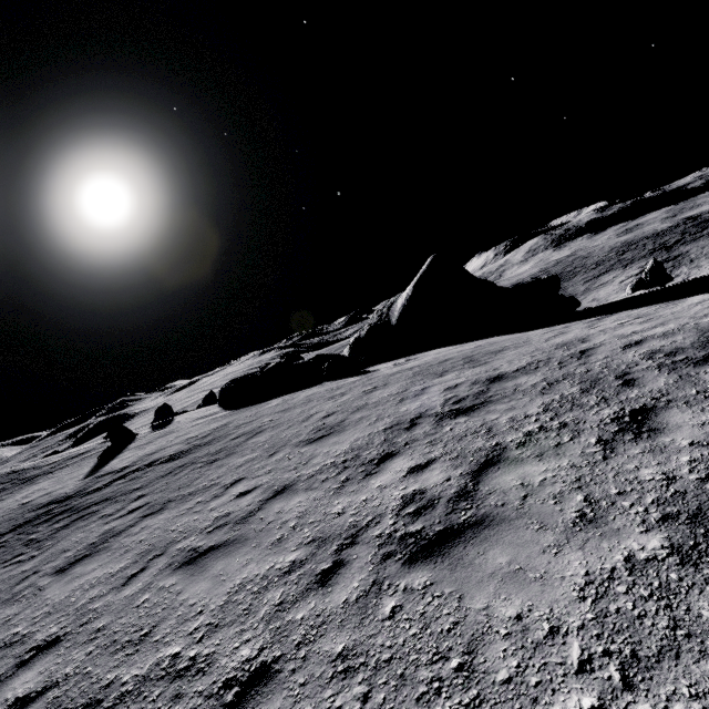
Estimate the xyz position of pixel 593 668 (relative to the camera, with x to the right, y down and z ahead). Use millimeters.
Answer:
(1619, 2130, 2404)

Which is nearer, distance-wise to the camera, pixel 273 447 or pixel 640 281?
pixel 273 447

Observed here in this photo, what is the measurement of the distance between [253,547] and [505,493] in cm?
386

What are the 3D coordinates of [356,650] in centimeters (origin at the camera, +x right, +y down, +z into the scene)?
(2, 268, 320)

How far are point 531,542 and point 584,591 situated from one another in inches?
27.3

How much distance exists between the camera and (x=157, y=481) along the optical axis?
11.6 meters

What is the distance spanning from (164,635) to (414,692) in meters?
3.40

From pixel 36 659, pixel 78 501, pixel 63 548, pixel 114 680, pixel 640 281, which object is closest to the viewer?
pixel 114 680

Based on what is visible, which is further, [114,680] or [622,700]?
[114,680]

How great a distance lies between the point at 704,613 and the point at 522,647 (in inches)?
49.3

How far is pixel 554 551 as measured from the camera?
3.41 meters

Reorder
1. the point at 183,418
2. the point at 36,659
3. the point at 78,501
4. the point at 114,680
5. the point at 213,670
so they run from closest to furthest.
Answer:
the point at 213,670 → the point at 114,680 → the point at 36,659 → the point at 78,501 → the point at 183,418

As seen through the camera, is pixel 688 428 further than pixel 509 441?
No

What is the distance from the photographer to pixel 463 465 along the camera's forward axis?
5551 millimetres

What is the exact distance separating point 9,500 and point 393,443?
2199cm

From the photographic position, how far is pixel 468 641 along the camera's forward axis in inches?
114

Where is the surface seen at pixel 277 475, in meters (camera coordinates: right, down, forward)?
(-1.76, 2.77, 8.11)

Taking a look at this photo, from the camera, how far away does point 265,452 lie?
1022cm

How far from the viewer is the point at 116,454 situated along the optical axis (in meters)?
19.4

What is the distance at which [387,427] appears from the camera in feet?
27.9

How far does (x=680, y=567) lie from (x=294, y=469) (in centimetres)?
669

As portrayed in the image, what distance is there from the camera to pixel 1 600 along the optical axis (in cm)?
724

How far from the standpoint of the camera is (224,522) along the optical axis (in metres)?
6.80
